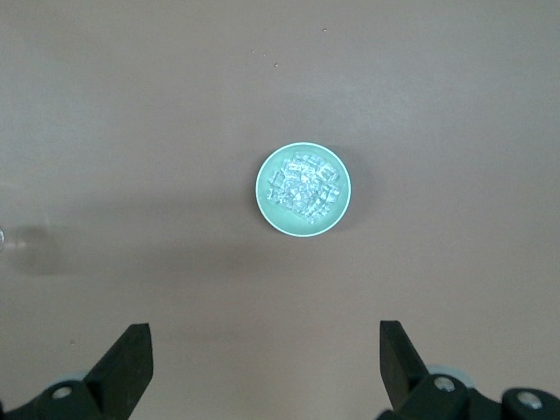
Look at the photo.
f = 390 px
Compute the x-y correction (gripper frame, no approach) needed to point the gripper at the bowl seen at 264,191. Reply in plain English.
Just 2.5 cm to the left and 0.6 cm up.
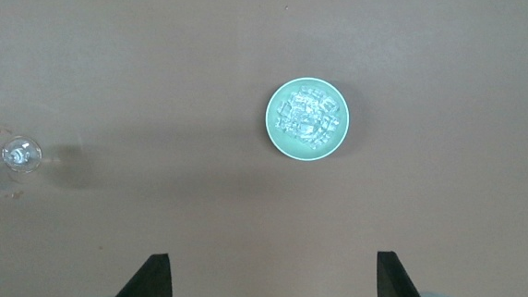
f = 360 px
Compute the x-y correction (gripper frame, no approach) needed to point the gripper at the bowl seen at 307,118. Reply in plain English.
Just 3.2 cm to the right and 2.6 cm up.
